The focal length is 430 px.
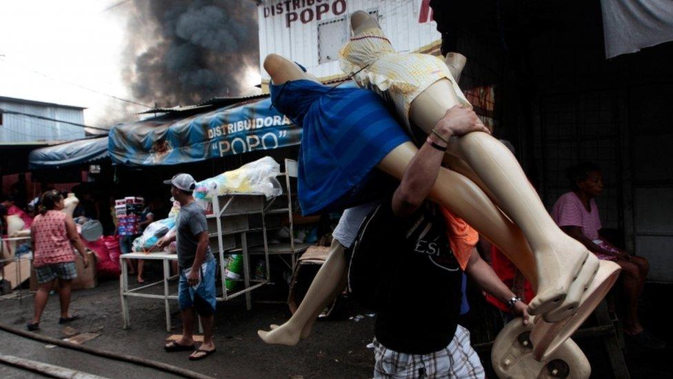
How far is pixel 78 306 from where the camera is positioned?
7.17m

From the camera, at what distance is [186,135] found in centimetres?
784

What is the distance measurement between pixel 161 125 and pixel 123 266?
3731 millimetres

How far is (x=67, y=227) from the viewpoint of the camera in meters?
6.24

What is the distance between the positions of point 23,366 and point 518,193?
17.6 ft

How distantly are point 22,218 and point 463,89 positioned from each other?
33.8 ft

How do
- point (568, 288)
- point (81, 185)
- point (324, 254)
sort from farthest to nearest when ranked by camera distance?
point (81, 185) → point (324, 254) → point (568, 288)

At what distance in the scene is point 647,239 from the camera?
5.25 m

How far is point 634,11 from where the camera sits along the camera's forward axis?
272 centimetres

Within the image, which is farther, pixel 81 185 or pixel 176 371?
pixel 81 185

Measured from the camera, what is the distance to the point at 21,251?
8.38 metres

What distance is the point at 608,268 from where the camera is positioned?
1.21 metres

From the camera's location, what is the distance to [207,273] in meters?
4.76

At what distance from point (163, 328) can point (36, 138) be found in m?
20.9

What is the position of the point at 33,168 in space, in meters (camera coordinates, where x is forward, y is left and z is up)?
(11.41, 8.01, 0.57)

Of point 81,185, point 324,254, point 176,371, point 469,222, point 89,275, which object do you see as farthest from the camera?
point 81,185

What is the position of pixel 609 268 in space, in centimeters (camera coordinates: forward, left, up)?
(121, -77, -22)

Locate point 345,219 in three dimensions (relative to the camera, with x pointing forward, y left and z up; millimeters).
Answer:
(1794, -36, -126)

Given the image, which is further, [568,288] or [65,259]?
[65,259]

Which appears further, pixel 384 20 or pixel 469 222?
pixel 384 20

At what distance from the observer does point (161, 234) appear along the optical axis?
19.4 feet

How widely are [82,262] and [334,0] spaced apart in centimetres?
746

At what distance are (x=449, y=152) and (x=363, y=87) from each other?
42cm
